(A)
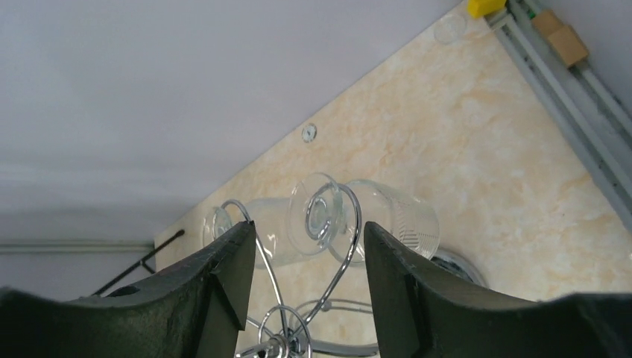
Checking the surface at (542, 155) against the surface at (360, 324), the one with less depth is the surface at (542, 155).
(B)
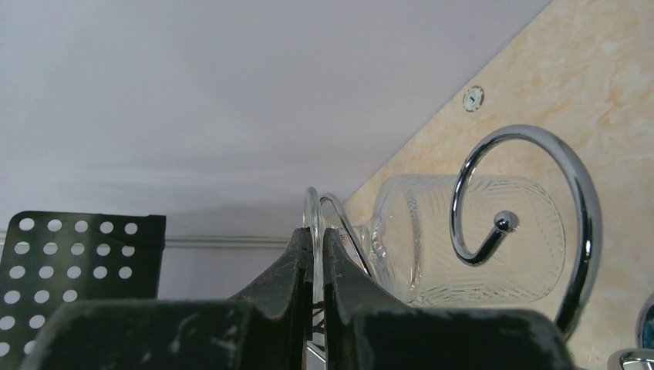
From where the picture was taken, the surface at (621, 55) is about 0.346 meters away.
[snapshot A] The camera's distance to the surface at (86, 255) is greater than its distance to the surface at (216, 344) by 0.872 meters.
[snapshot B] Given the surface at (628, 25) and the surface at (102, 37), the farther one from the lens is the surface at (102, 37).
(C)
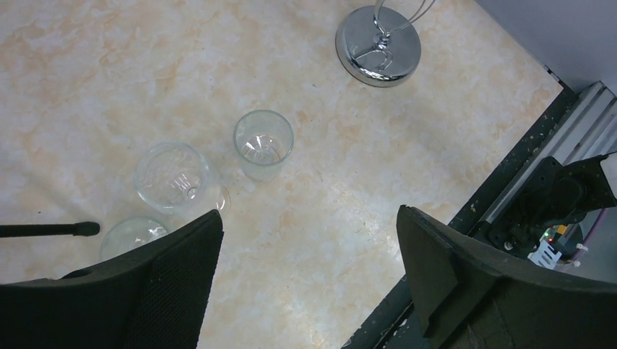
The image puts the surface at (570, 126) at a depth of 0.570 meters.
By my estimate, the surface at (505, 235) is 0.485 meters from the camera.
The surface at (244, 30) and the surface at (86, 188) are 0.327 meters apart.
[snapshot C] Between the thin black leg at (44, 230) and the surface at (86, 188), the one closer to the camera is the thin black leg at (44, 230).
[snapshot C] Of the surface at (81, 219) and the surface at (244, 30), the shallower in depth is the surface at (81, 219).
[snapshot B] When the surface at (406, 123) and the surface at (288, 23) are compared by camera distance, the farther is the surface at (406, 123).
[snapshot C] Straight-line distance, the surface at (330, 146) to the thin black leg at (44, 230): 0.369 meters.
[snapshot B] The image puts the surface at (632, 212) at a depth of 0.326 meters.
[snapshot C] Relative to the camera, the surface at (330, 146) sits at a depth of 0.483 meters.
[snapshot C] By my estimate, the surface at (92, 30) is 0.461 meters from the camera.
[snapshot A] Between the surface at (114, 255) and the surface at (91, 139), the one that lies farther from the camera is the surface at (114, 255).
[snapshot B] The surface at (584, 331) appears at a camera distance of 0.356 meters.
